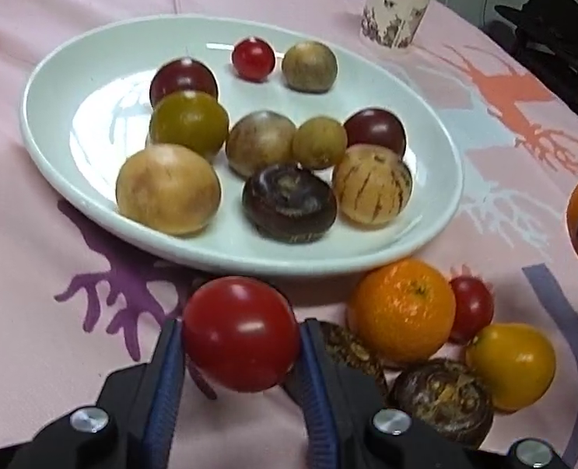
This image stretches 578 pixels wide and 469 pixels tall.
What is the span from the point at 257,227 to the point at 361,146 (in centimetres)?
6.8

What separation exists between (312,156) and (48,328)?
14.3cm

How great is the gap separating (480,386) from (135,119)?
0.761 feet

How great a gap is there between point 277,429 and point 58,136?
0.592ft

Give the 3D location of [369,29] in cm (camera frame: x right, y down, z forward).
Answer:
(8.4, -20.1, 44.1)

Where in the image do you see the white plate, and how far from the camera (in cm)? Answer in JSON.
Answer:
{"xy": [68, 120], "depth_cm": 24.2}

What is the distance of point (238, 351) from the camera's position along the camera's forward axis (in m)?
0.108

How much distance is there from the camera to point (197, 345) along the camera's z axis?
0.364 feet

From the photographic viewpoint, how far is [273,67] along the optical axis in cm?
33.3

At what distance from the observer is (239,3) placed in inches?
17.05

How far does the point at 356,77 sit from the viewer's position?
0.349 metres

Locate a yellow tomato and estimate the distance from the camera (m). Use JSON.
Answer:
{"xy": [511, 365], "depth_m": 0.180}

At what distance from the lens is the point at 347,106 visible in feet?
1.119

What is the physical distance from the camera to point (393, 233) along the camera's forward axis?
24.1 cm

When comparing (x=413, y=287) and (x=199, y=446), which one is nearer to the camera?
(x=199, y=446)

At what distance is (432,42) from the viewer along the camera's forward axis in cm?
49.8

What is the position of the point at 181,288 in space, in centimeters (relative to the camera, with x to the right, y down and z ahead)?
(-4.4, 2.2, 19.4)

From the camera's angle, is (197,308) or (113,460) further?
(197,308)

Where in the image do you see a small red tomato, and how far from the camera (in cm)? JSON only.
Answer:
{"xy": [470, 309], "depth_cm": 20.7}
